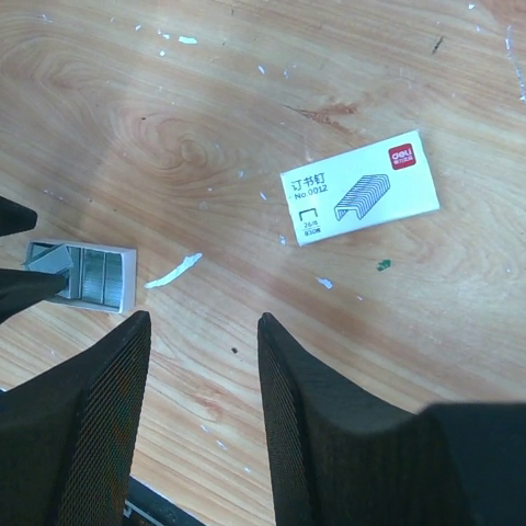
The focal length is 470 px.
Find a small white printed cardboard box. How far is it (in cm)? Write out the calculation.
Pixel: (363, 189)
Endpoints: (289, 207), (429, 169)
Span in pixels = sqrt((429 - 289)**2 + (207 - 169)**2) = 145 px
True span ~ 5.3 cm
Depth = focal length * true span / span in pixels = 470 * 5.3 / 145 = 17.2 cm
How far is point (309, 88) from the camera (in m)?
0.198
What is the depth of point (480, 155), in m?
0.180
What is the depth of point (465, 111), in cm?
18.0
